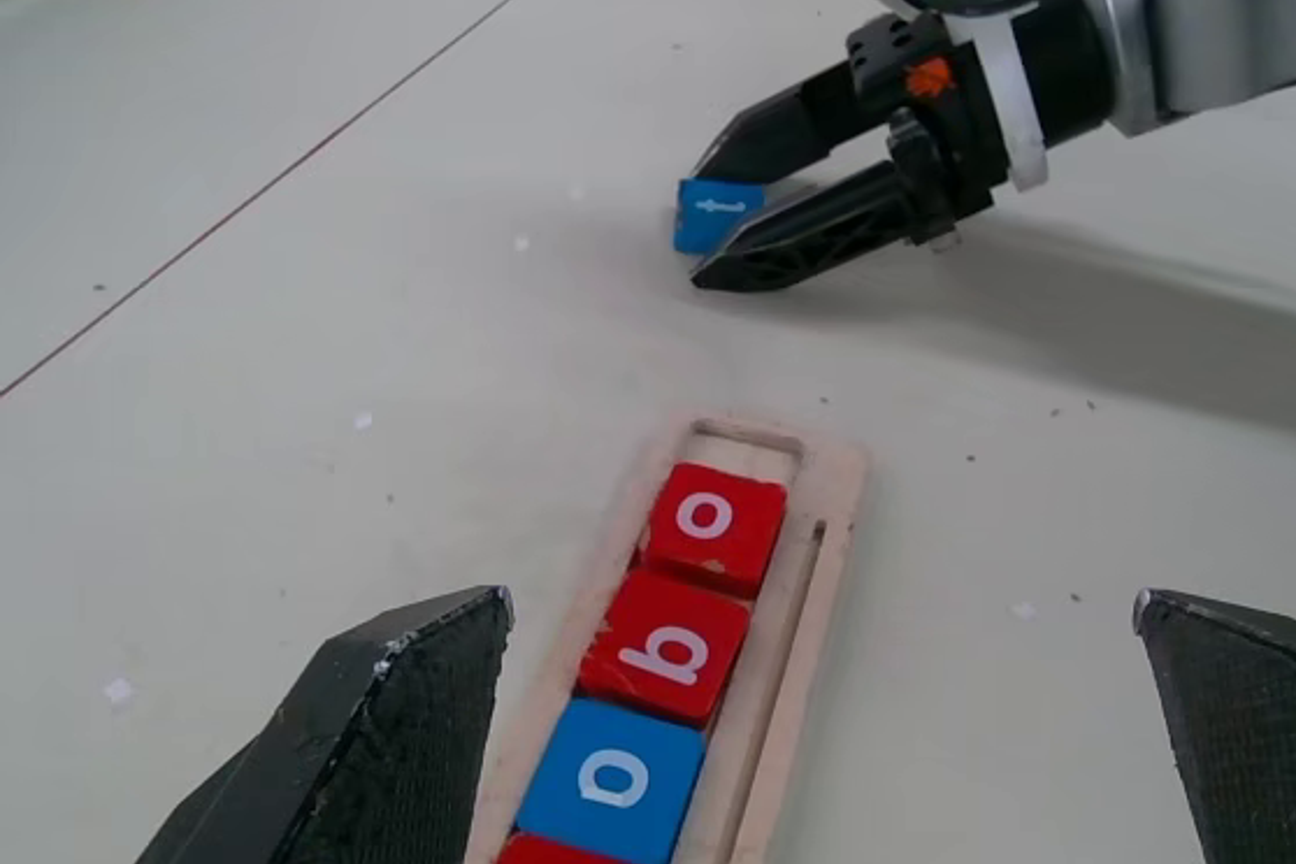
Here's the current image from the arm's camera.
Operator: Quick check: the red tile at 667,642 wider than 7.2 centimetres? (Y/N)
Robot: N
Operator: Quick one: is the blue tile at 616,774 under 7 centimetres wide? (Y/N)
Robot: Y
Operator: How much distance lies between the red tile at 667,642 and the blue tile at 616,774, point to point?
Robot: About 3.3 centimetres
